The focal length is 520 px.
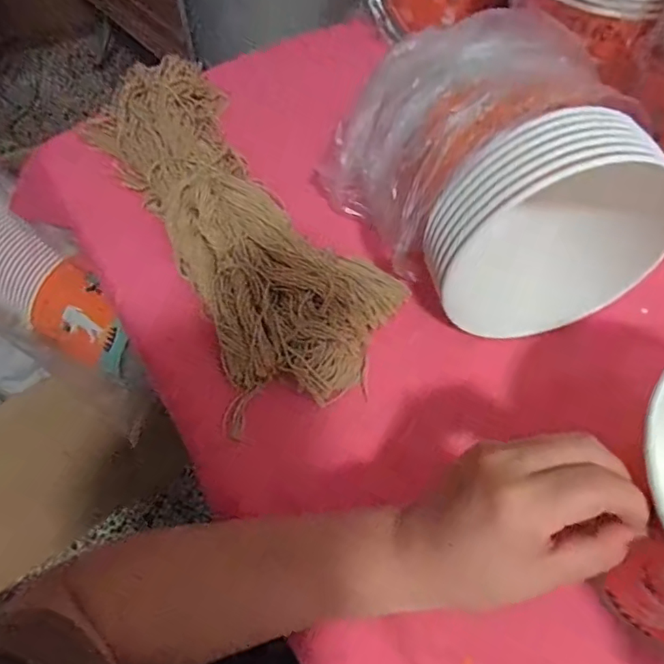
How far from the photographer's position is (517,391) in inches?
15.88

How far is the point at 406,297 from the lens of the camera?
1.429ft

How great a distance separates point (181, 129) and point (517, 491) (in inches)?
16.68

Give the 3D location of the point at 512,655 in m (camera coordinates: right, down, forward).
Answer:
(0.105, 0.188, 0.305)

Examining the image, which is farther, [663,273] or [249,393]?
[663,273]

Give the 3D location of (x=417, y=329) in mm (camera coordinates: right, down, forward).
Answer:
(68, -2, 416)

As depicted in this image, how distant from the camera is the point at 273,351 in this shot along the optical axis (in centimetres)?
38.7

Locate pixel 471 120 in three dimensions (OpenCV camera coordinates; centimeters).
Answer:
(9.5, -14.4, 35.7)

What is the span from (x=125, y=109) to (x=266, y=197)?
0.194 m

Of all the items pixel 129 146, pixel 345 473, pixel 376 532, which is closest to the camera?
pixel 376 532

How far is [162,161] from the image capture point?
0.474 m

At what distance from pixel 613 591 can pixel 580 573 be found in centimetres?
10.0

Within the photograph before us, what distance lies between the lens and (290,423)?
378mm

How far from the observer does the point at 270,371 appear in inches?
15.25

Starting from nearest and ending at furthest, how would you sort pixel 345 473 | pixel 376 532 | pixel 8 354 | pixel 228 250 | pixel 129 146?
pixel 376 532, pixel 345 473, pixel 228 250, pixel 129 146, pixel 8 354

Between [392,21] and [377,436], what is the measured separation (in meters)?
0.519

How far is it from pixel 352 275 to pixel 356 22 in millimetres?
432

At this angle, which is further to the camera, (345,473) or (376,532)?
(345,473)

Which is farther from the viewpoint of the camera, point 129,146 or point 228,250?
point 129,146

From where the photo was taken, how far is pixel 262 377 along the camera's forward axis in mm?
388

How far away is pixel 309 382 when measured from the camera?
0.382 metres

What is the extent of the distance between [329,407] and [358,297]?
0.088 m

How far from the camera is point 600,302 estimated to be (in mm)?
407
